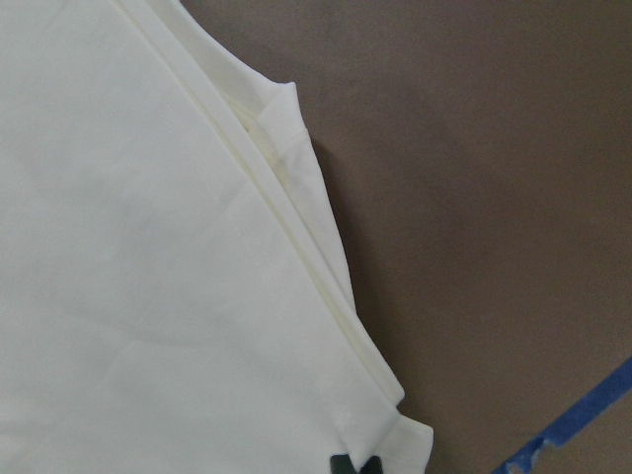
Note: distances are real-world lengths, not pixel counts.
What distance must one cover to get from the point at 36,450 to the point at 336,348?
0.652 feet

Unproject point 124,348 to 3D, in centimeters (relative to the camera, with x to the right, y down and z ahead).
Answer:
(-10.6, 6.2, 25.1)

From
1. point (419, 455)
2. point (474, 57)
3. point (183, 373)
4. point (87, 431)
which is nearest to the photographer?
point (419, 455)

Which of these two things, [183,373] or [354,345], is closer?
[354,345]

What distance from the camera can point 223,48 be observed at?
0.790 feet

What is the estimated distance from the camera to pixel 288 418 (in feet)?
0.69

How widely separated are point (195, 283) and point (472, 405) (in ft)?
0.49

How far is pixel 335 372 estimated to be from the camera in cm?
19.7

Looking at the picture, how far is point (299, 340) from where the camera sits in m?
0.20

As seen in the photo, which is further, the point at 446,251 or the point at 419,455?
the point at 446,251

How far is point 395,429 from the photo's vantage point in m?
0.18

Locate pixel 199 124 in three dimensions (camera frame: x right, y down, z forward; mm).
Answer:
(-61, -58, 239)

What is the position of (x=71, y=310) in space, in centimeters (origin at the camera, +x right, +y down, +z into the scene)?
(-14.0, 4.3, 25.9)

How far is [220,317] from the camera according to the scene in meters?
0.23

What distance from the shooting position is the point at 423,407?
220 mm

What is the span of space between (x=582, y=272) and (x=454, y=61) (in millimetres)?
114

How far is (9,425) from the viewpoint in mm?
268

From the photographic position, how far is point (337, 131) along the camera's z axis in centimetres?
22.9

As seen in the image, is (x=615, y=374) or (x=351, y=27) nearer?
(x=615, y=374)

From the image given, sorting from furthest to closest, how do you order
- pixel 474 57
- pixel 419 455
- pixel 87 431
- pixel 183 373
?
1. pixel 87 431
2. pixel 183 373
3. pixel 474 57
4. pixel 419 455

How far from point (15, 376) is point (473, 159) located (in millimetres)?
283

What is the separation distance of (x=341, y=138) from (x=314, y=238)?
5.3 centimetres

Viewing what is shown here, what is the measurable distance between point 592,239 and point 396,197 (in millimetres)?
89
